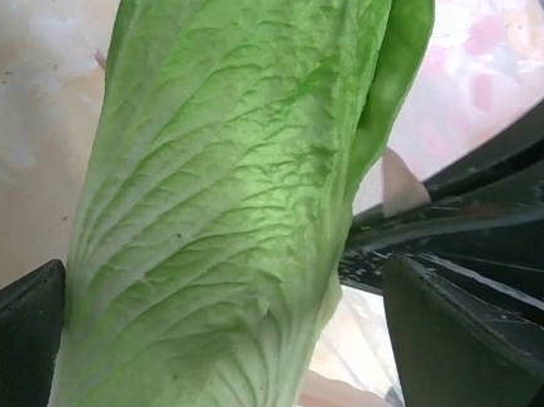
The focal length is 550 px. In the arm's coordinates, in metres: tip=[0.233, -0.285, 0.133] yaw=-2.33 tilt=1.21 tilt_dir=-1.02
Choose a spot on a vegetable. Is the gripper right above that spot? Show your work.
Vegetable: at (270, 34)
Spot straight below the gripper: (229, 270)
Error right in the image ≈ -0.019 m (measured in the arm's xy plane; from this camera angle, the point appears right of the landing spot)
Error up in the image ≈ 0.044 m
Image right, in the arm's axes = (cos(yaw), sin(yaw)) = (cos(-2.33), sin(-2.33)) = (-0.688, -0.725)
Image up, in the arm's axes = (-sin(yaw), cos(yaw)) = (0.725, -0.688)
Move = error right × image right + error up × image up = -0.019 × (-0.688, -0.725) + 0.044 × (0.725, -0.688) = (0.045, -0.016) m
Target = tip + move = (0.233, -0.285) + (0.045, -0.016) = (0.278, -0.301) m
Length of the move = √(0.045² + (-0.016)²) = 0.048 m
Lined up (within 0.02 m)? 0.048 ≥ 0.02, so no
